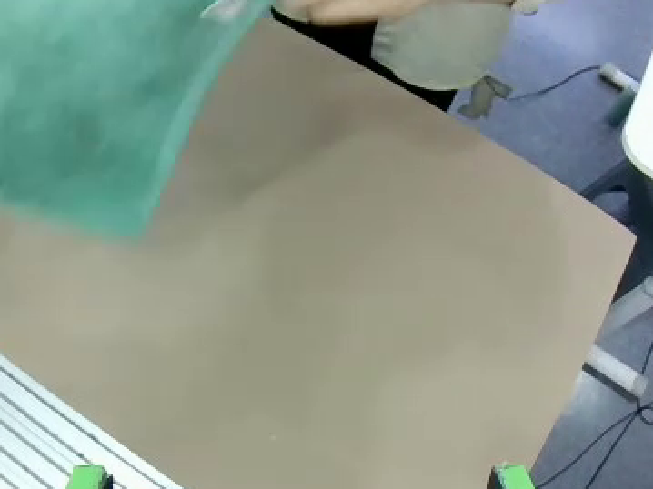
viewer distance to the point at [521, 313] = 0.794 meters
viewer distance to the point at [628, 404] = 1.678 meters
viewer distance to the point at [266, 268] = 0.784 meters
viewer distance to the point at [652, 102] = 0.972 meters
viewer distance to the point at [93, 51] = 0.549 meters
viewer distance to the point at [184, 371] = 0.724 meters
